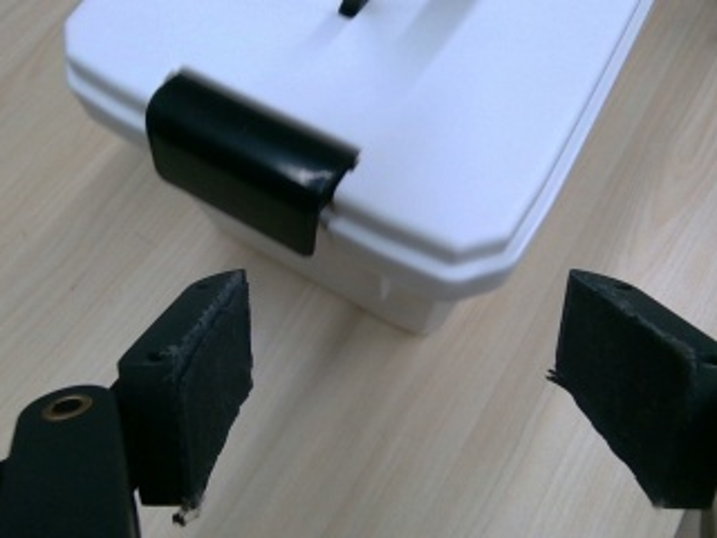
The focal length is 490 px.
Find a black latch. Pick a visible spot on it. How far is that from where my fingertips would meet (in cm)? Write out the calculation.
Where the fingertips would meet: at (404, 301), depth ≈ 11.4 cm
Black latch: at (249, 160), depth ≈ 14.5 cm
Ahead = object depth − fingertip depth = 14.5 − 11.4 = 3.1 cm
Right of the fingertips ≈ -4.3 cm
Down from the fingertips ≈ -4.0 cm
Straight-line distance = √(ahead² + right² + down²) = √(3.1² + (-4.3)² + (-4.0)²) = 6.6 cm
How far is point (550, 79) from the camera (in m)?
0.153
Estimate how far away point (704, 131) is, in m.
0.312
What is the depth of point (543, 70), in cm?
15.4
